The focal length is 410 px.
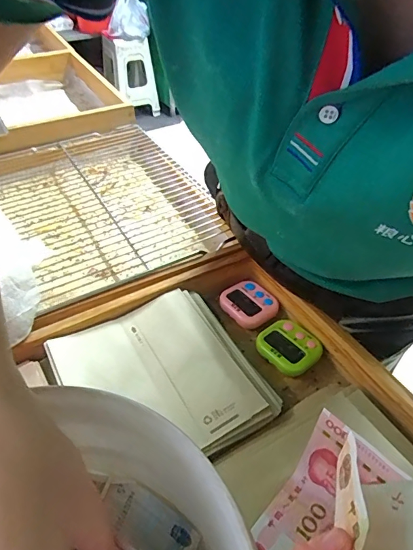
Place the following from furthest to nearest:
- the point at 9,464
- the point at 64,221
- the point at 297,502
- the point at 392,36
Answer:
the point at 64,221
the point at 297,502
the point at 392,36
the point at 9,464

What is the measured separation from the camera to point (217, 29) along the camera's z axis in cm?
21.5

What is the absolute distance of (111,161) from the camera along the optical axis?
75.2 centimetres

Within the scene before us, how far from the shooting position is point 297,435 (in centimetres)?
37.1

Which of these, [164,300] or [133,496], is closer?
[133,496]

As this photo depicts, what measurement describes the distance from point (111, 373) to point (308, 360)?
20.7 cm

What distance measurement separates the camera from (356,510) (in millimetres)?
158

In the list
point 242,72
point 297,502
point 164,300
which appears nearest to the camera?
point 242,72

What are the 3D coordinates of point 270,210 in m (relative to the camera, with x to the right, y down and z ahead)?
(0.044, -0.044, 0.281)

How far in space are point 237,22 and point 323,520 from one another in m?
0.348

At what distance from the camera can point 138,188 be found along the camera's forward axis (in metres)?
0.745

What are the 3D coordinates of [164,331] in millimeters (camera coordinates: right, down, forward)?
(-47, 62, 452)

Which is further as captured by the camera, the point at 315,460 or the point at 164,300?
the point at 164,300

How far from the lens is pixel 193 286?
493 millimetres

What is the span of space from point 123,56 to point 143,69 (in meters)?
0.158

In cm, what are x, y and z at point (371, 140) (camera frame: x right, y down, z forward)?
(8.2, -6.6, 20.3)

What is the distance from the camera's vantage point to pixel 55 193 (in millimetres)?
718

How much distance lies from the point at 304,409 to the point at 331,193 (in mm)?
241

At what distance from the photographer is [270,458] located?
0.359m

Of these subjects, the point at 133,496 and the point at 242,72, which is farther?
the point at 133,496

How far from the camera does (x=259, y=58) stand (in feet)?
0.673

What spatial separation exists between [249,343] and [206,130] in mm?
269

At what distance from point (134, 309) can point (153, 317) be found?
0.081ft
